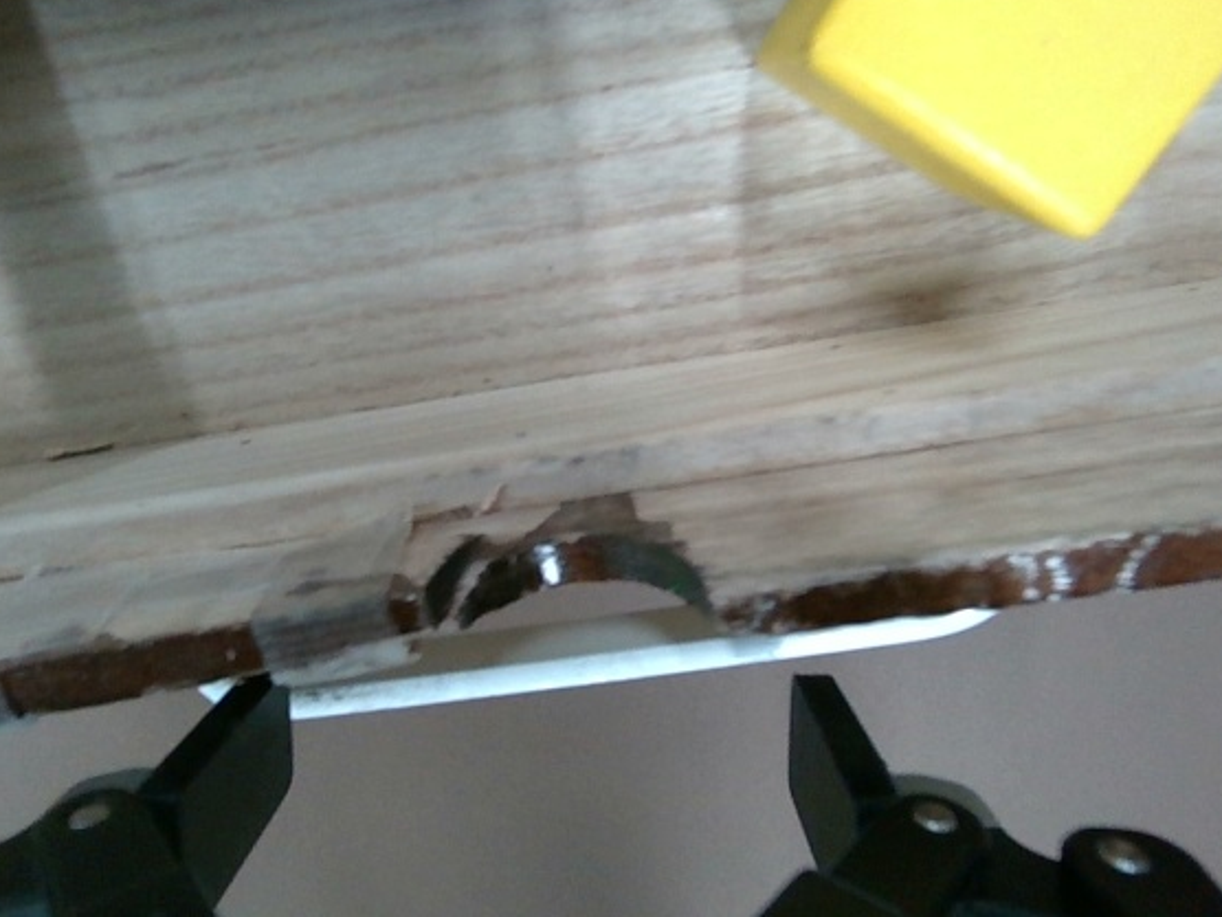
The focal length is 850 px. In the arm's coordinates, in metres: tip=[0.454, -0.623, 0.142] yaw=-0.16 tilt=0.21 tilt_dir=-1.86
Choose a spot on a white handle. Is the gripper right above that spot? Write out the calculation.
White handle: pixel (607, 652)
Spot straight below the gripper: (552, 625)
Gap right in the image ~ 0.013 m
Gap up in the image ~ 0.008 m (measured parallel to the ground, though from here the point appears below the landing spot)
Image right, in the arm's axes = (cos(yaw), sin(yaw)) = (cos(-0.16), sin(-0.16)) = (0.987, -0.159)
Image up, in the arm's axes = (-sin(yaw), cos(yaw)) = (0.159, 0.987)
Move = gap right * image right + gap up * image up = 0.013 * (0.987, -0.159) + 0.008 * (0.159, 0.987) = (0.014, 0.006) m
Goal = tip + move = (0.454, -0.623) + (0.014, 0.006) = (0.468, -0.617) m
Length of the move = sqrt(0.014**2 + 0.006**2) = 0.015 m
Lined up (within 0.02 m)? 0.015 < 0.02, so yes
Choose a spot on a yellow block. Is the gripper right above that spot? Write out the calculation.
Yellow block: pixel (1025, 38)
Spot straight below the gripper: (552, 625)
Gap right in the image ~ 0.069 m
Gap up in the image ~ 0.119 m
Image right, in the arm's axes = (cos(yaw), sin(yaw)) = (cos(-0.16), sin(-0.16)) = (0.987, -0.159)
Image up, in the arm's axes = (-sin(yaw), cos(yaw)) = (0.159, 0.987)
Move = gap right * image right + gap up * image up = 0.069 * (0.987, -0.159) + 0.119 * (0.159, 0.987) = (0.087, 0.106) m
Goal = tip + move = (0.454, -0.623) + (0.087, 0.106) = (0.541, -0.517) m
Length of the move = sqrt(0.087**2 + 0.106**2) = 0.137 m
Lined up (within 0.02 m)? 0.137 >= 0.02, so no
